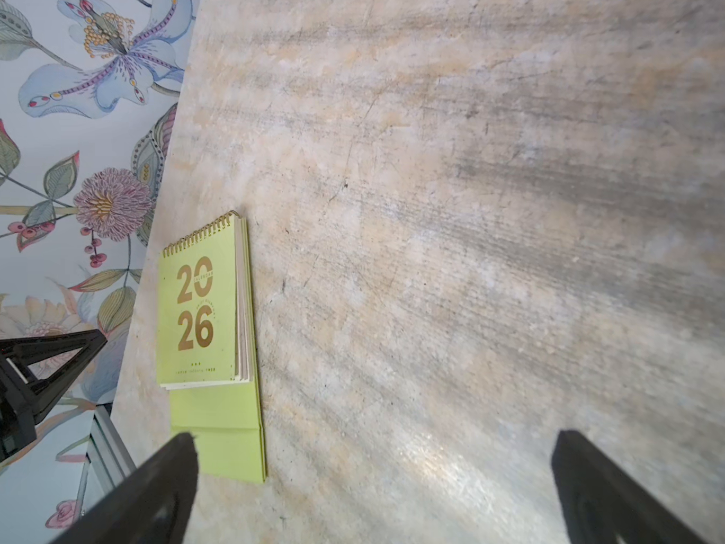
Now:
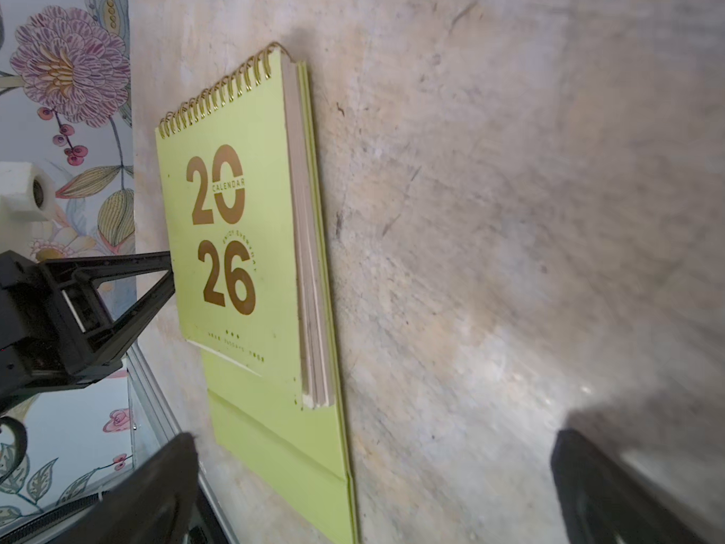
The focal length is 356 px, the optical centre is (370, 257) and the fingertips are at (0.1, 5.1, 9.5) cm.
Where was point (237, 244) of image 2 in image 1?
[205, 307]
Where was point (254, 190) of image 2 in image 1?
[218, 276]
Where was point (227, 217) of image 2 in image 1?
[201, 293]
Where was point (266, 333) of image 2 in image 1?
[217, 351]
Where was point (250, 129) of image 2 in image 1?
[218, 248]
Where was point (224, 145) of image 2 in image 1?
[203, 256]
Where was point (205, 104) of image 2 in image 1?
[195, 237]
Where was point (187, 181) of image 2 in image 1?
[177, 279]
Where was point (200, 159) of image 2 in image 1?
[188, 265]
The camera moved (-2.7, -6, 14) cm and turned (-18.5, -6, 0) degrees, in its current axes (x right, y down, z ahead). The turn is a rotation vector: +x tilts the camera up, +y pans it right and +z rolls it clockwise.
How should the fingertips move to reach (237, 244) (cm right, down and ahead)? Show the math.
Same point in image 1: (205, 307)
Lens distortion: small, but non-square pixels can throw off triangulation
Depth ≈ 17.5 cm
Right of the camera = (x - centre x) · depth / focal length = (237 - 370) · 17.5 / 356 = -6.5 cm
Down from the camera = (y - centre y) · depth / focal length = (244 - 257) · 17.5 / 356 = -0.6 cm
From the fingertips = (right, down, depth) - fingertips = (-6.5, -0.6, 17.5) - (0.1, 5.1, 9.5) = (-6.6, -5.7, 8.0) cm
Between the fingers? no
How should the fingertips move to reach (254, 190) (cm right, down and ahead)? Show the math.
Same point in image 1: (218, 276)
Lens distortion: small, but non-square pixels can throw off triangulation
Depth ≈ 15.7 cm
Right of the camera ≈ -5.1 cm
Down from the camera ≈ -2.7 cm
From the fingertips = (right, down, depth) - fingertips = (-5.1, -2.7, 15.7) - (0.1, 5.1, 9.5) = (-5.2, -7.8, 6.2) cm
Between the fingers? no
